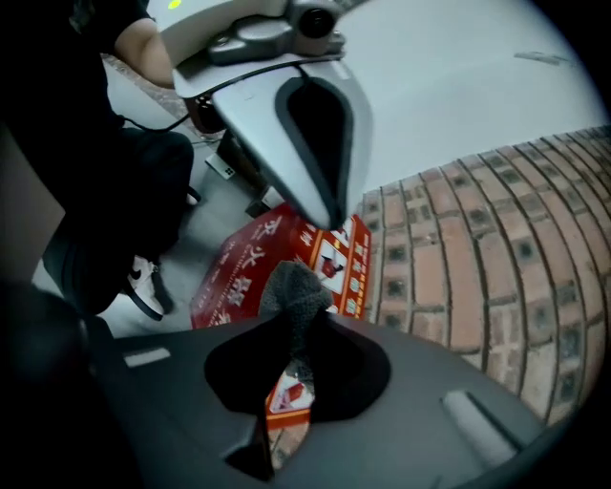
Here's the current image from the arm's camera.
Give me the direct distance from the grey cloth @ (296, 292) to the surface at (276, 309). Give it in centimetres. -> 2.1
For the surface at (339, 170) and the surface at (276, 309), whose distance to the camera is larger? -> surface at (276, 309)
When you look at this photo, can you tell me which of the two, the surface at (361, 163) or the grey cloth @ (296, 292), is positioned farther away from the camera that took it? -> grey cloth @ (296, 292)
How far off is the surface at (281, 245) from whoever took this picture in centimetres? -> 18.4
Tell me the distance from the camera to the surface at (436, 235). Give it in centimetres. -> 21.9
